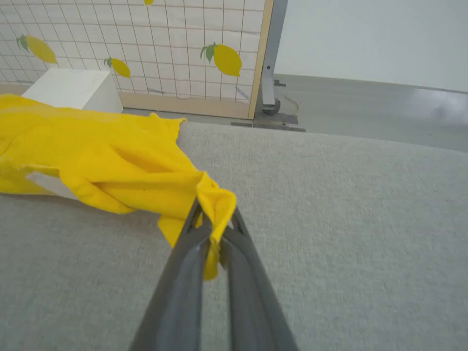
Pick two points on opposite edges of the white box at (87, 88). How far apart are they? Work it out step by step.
Physical size ≈ 25.3 cm
Opposite edges: (34, 83), (117, 92)
Size in pixels = √((117 − 34)² + (92 − 83)²) = 83 px
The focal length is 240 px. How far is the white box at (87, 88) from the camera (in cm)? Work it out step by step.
Depth = focal length × physical size / size in pixels = 240 × 25.3 / 83 = 73.2 cm
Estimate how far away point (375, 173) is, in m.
0.236
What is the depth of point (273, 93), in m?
0.804
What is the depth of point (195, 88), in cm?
76.9
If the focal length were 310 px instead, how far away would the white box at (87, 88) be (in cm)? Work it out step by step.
Depth = focal length × physical size / size in pixels = 310 × 25.3 / 83 = 94.5 cm
